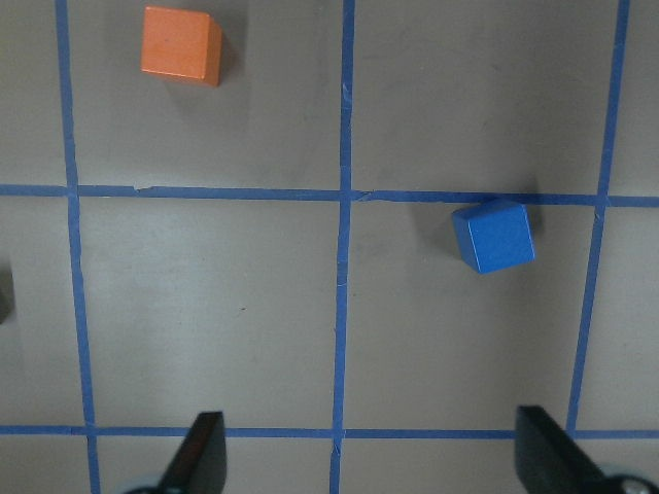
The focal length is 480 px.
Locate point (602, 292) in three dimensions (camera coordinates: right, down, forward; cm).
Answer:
(26.1, 4.4, 45.9)

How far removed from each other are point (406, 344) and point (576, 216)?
19.9 centimetres

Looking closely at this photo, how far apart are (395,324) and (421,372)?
0.06 metres

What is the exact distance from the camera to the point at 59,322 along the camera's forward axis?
45.3 cm

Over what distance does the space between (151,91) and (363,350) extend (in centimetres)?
30.5

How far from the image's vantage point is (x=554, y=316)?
0.46 meters

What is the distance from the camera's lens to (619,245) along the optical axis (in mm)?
451

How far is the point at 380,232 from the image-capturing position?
44.4cm

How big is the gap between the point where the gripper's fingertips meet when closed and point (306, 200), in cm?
29.6

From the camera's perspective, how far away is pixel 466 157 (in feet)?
1.42

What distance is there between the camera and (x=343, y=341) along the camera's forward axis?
46.3 centimetres

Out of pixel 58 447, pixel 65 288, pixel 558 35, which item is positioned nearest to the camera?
pixel 558 35

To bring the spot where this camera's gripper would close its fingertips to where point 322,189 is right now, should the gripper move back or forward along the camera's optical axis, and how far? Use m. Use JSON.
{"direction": "forward", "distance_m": 0.275}

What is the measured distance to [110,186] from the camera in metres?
0.43

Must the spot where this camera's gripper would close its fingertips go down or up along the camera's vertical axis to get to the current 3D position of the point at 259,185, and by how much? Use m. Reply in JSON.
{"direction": "up", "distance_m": 0.113}

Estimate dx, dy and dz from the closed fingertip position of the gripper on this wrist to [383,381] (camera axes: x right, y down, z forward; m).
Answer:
(0.039, 0.075, 0.312)

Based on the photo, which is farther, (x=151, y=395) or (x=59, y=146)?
(x=151, y=395)

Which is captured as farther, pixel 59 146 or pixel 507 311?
pixel 507 311

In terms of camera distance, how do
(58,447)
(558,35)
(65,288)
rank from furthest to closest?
(58,447) → (65,288) → (558,35)

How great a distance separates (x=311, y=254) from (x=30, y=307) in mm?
270

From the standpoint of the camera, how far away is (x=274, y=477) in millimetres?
489

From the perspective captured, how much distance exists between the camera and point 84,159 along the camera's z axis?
425mm

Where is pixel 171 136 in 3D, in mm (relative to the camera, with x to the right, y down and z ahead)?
(-141, -98, 423)

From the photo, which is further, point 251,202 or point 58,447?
point 58,447

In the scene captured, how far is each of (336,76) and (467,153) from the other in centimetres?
13.6

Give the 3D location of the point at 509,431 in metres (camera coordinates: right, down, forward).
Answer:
(0.180, 0.188, 0.485)

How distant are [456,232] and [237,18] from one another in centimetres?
26.7
